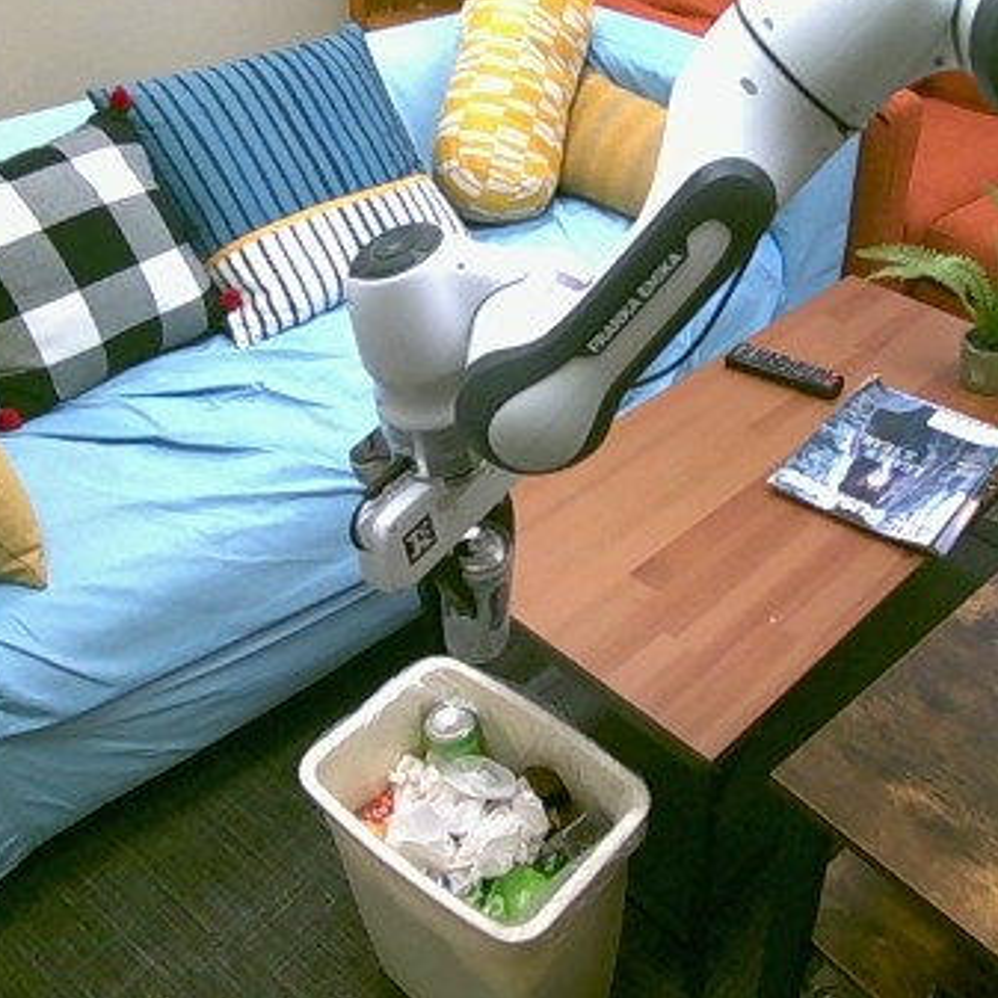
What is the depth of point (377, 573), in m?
0.878
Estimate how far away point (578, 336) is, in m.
0.726
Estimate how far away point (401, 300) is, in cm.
78.5
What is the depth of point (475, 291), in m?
0.811
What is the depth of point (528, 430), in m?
0.745
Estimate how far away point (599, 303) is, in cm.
71.9
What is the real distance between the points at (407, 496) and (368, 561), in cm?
5.8
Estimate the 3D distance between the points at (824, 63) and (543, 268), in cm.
24.7
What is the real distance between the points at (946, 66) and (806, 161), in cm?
9.9
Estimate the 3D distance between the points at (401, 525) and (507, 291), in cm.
19.6
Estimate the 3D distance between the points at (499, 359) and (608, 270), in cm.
9.1
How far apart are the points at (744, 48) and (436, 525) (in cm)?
42.7
